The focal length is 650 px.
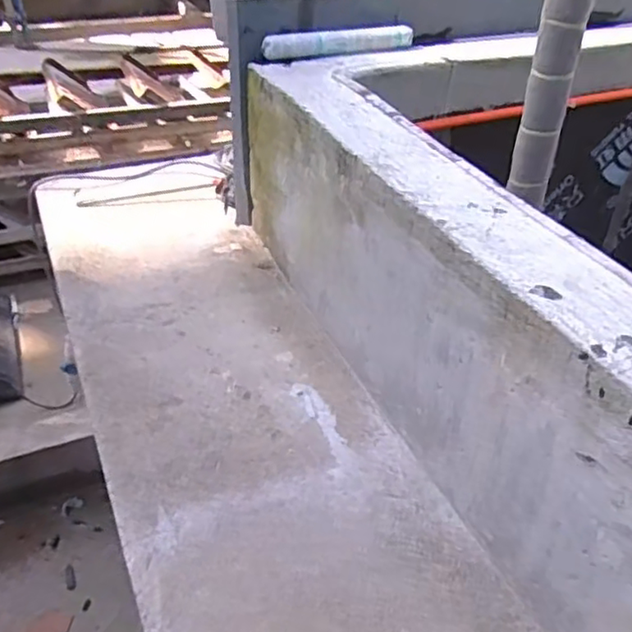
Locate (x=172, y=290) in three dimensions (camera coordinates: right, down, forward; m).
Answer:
(-0.301, -0.054, 1.356)

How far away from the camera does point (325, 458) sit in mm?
1015

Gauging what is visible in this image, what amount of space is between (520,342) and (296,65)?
2.869 feet

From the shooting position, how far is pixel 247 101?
1.379m

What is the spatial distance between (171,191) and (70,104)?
3.560ft

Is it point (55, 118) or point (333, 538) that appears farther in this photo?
point (55, 118)

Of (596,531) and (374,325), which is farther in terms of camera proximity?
(374,325)

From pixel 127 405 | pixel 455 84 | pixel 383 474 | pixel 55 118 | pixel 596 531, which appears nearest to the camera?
pixel 596 531

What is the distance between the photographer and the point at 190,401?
109.8 centimetres

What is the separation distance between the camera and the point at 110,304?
4.296 feet

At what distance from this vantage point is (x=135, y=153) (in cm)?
266.9

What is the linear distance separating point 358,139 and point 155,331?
531mm

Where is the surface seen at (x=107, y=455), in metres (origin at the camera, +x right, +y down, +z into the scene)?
(-0.326, 0.218, 1.008)

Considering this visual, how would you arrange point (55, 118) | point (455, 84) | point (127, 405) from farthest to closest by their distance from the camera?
1. point (55, 118)
2. point (455, 84)
3. point (127, 405)

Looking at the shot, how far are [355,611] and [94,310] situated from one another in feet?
2.562

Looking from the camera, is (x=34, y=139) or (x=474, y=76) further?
(x=34, y=139)

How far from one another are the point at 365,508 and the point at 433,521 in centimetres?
9.8

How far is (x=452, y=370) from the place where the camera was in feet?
2.812

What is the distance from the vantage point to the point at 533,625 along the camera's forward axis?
2.638 feet

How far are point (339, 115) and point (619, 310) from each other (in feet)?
2.021

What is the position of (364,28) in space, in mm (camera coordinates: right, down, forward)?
(106, -636, 1428)

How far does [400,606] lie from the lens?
82.1 cm

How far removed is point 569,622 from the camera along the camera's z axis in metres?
0.745
